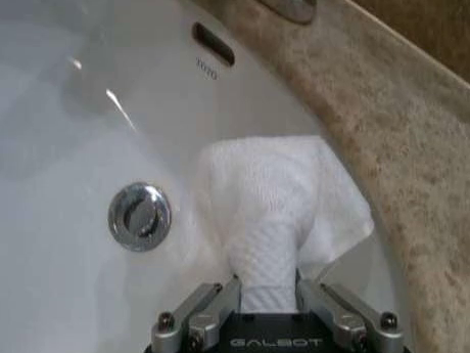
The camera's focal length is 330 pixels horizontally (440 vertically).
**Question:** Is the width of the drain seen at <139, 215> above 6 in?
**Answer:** no

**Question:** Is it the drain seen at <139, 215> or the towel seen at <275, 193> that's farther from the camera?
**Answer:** The drain is deeper.

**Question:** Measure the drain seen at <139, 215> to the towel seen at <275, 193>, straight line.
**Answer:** Approximately 8.0 in.

